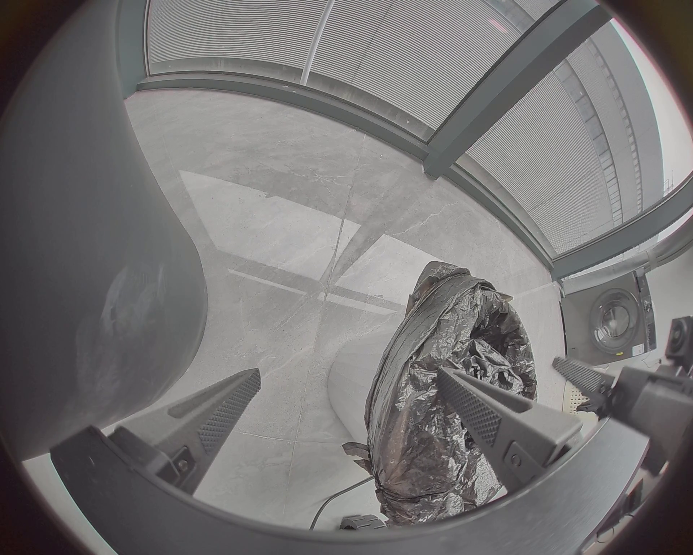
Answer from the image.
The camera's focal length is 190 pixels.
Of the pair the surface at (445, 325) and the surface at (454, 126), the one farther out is the surface at (454, 126).
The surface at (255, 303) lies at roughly 30.3 centimetres from the camera.
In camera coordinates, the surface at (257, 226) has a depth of 34.6 centimetres.
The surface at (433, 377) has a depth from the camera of 9.6 centimetres.
